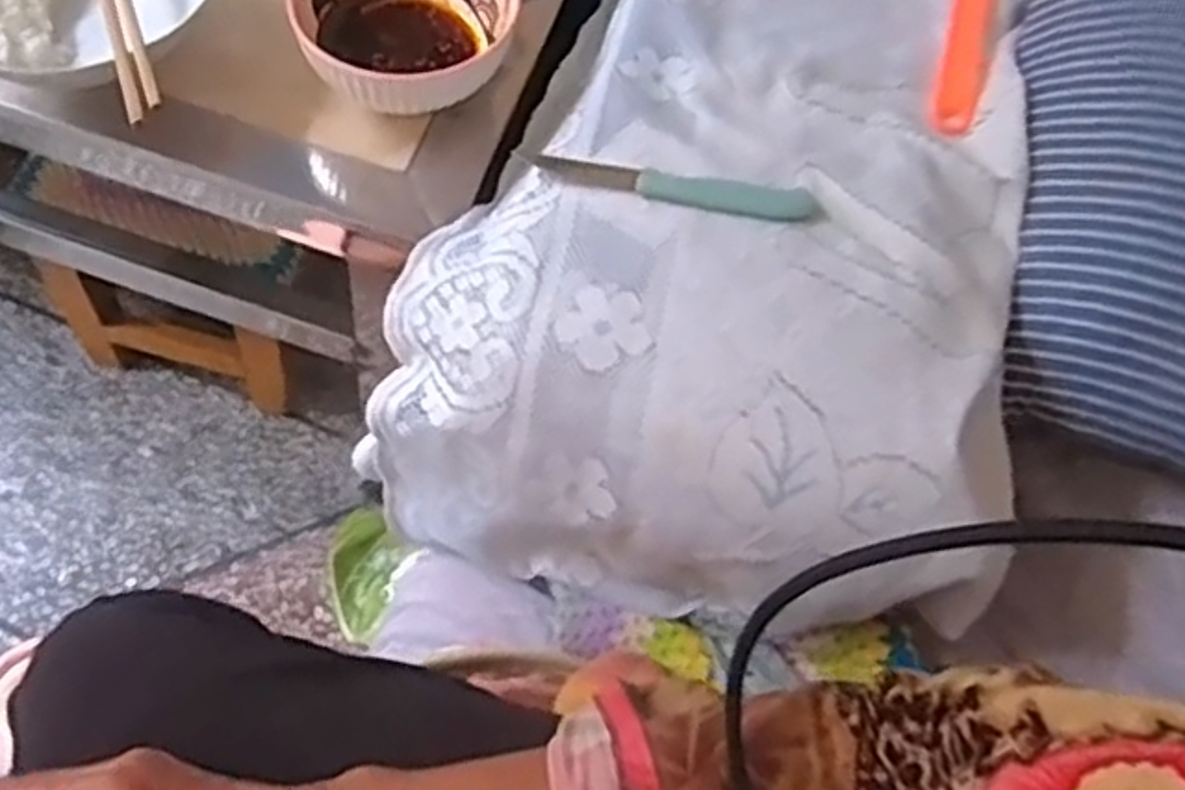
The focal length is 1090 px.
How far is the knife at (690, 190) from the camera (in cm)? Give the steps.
Edge pixels: (539, 170), (823, 211)
Actual size across the line of sight ~ 13.8 cm
Size in the image = sqrt((823 - 539)**2 + (211 - 170)**2) = 287 px
Depth = focal length * actual size / size in the image = 1090 * 13.8 / 287 = 52.4 cm
